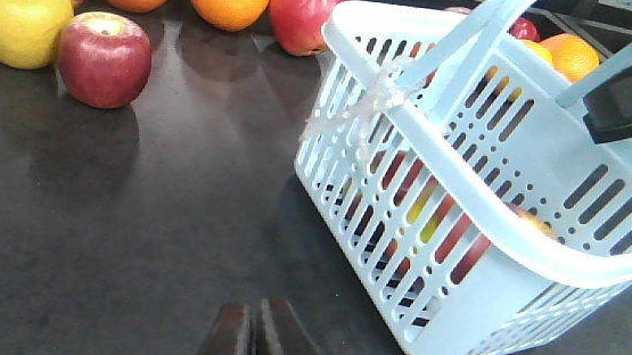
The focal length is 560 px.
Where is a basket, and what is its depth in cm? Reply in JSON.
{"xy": [424, 142], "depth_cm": 33.5}
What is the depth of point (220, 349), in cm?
9.3
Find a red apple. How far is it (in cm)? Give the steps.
Location: (105, 51)
Opposite edges: (97, 107), (111, 14)
Span in the image = sqrt((111 - 97)^2 + (107 - 14)^2) = 94 px
True span ≈ 8.2 cm
Depth = focal length * true span / span in the image = 560 * 8.2 / 94 = 48.9 cm
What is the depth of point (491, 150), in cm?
51.6
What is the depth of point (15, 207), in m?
0.399
